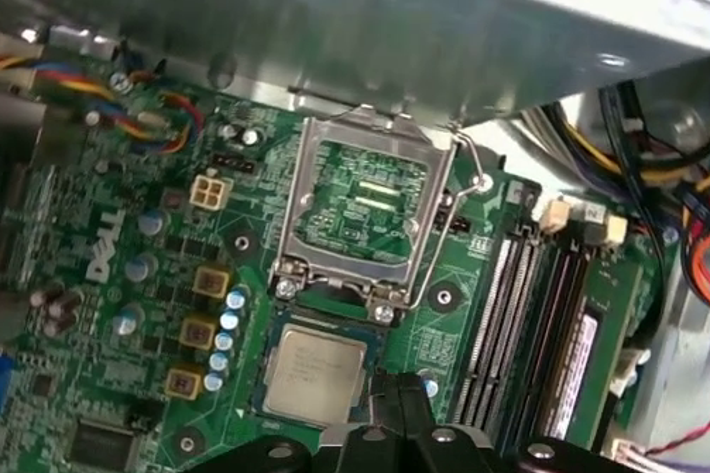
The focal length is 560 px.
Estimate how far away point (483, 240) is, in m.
0.206
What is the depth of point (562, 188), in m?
0.211
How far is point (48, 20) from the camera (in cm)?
19.4
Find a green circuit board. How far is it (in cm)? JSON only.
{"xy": [139, 297], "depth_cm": 20.0}
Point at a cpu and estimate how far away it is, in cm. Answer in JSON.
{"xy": [316, 374], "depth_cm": 19.8}
